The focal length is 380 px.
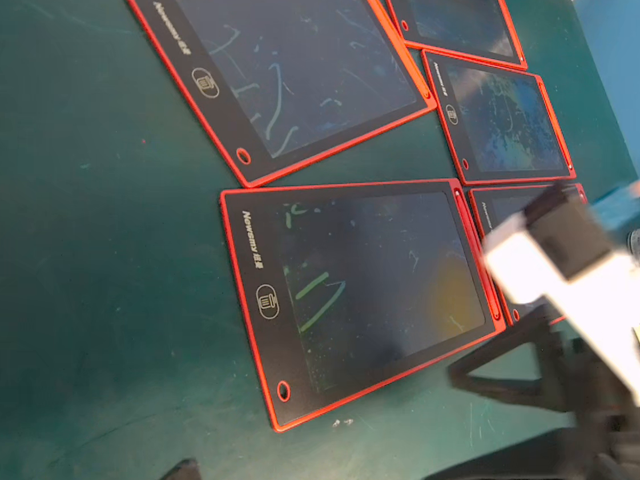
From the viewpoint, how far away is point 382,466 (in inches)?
9.73

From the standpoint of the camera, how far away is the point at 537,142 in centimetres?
42.3

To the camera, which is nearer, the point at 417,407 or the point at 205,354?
the point at 205,354

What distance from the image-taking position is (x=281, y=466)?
22.6cm

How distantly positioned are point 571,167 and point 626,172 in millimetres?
160

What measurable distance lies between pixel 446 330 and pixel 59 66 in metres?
0.293

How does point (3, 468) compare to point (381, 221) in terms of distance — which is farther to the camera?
point (381, 221)

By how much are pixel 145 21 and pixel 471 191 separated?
279mm

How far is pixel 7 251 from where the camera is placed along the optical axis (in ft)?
0.694

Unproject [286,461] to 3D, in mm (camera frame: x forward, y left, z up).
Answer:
(228, 17, -119)

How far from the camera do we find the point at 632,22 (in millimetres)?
534

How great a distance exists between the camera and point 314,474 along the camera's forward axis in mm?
231

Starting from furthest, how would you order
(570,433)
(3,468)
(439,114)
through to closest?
(439,114)
(3,468)
(570,433)

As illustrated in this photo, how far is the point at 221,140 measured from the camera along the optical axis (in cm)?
26.7

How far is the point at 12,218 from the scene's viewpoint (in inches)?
8.50

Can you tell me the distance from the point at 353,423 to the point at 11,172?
223 mm

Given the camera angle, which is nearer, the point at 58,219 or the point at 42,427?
the point at 42,427

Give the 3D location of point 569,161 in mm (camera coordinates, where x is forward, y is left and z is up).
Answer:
(441, -322, 95)

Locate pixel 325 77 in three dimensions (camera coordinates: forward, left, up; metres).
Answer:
(0.316, -0.007, 0.122)

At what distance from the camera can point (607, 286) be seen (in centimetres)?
11.9

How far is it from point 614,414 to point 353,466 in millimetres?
155

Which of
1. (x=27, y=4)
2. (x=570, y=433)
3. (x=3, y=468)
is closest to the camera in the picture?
(x=570, y=433)

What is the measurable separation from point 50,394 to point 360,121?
9.82 inches
